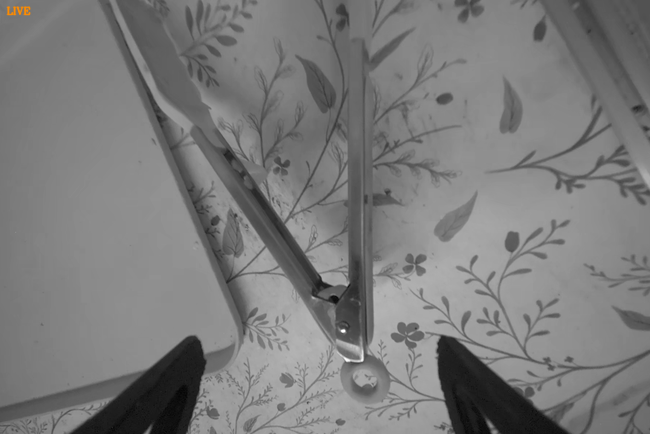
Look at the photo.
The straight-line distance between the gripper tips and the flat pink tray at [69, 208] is 23 cm.
